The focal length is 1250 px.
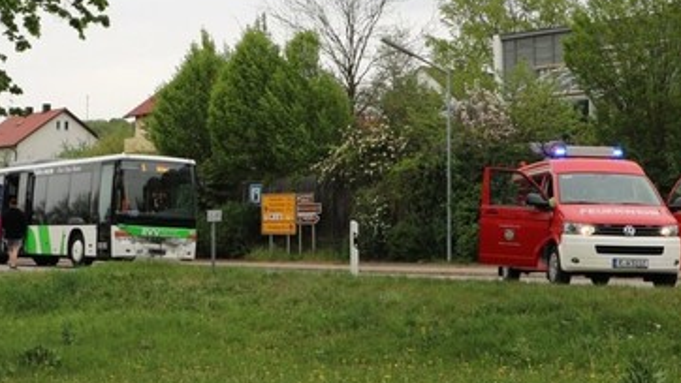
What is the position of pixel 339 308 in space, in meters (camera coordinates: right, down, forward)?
(-0.02, 1.56, 16.68)

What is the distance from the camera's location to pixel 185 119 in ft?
169

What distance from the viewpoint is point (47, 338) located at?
52.4 feet

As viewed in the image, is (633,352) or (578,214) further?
(578,214)

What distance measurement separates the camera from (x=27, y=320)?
19.0 m

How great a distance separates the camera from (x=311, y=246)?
134ft

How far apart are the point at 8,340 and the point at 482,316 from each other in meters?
6.05

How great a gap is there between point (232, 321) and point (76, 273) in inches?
259

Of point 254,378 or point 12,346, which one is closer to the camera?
point 254,378

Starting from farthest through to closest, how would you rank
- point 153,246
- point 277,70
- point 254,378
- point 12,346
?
point 277,70 → point 153,246 → point 12,346 → point 254,378

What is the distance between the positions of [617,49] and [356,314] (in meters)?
22.9

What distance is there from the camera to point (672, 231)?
1818 centimetres

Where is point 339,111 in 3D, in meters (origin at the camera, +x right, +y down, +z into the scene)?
(-0.05, -3.15, 49.19)

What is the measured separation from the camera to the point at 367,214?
39.2 metres

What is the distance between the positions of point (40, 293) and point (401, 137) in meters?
19.9

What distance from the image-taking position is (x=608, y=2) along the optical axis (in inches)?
1477

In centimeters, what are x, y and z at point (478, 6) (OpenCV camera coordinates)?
(773, -1043, 7083)

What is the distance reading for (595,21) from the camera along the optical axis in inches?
1479

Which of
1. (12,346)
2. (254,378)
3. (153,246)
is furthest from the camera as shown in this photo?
(153,246)

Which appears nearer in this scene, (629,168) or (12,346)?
(12,346)

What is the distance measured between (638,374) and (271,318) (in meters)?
7.20

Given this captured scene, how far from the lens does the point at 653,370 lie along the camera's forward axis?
415 inches

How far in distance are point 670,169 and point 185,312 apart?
19410mm
